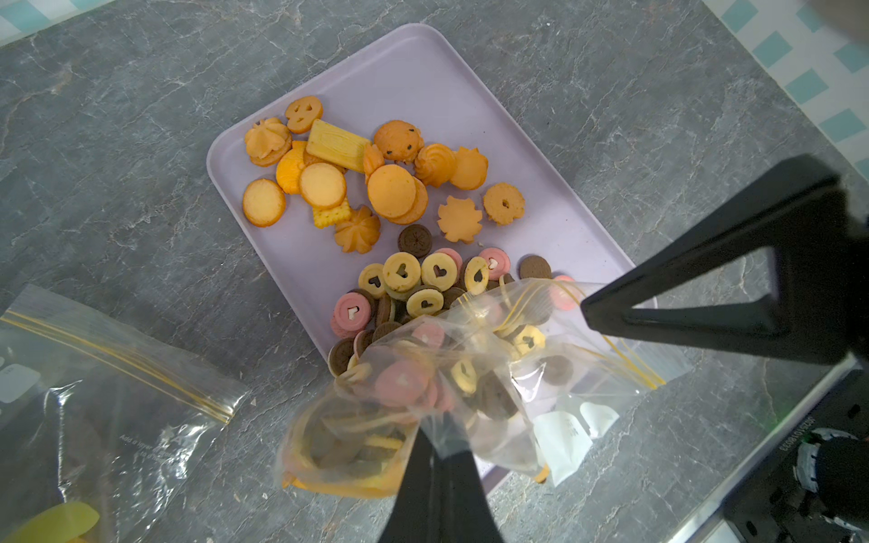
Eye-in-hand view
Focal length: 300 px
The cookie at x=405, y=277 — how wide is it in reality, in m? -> Approximately 0.032 m
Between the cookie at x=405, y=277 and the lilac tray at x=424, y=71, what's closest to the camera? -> The cookie
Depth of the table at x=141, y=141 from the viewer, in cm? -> Approximately 29.5 cm
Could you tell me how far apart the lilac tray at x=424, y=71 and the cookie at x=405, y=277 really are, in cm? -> Approximately 21.8 cm
